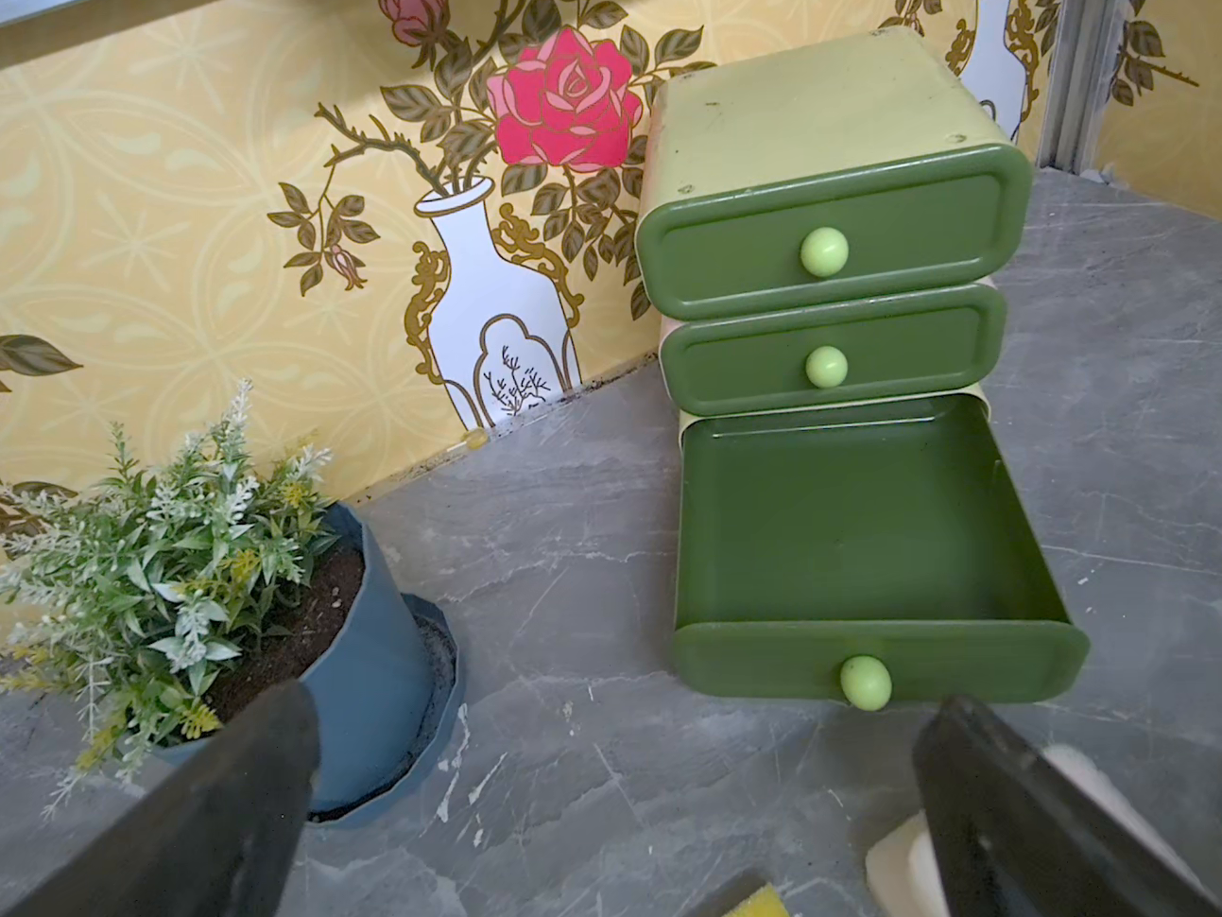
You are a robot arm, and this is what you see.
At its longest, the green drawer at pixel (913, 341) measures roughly 18.6 centimetres.
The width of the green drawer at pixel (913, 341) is 5.8 centimetres.
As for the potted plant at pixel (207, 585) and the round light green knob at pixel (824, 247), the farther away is the round light green knob.
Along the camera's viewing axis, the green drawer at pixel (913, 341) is 35.4 centimetres out.
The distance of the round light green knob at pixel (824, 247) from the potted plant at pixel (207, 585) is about 33.0 centimetres.
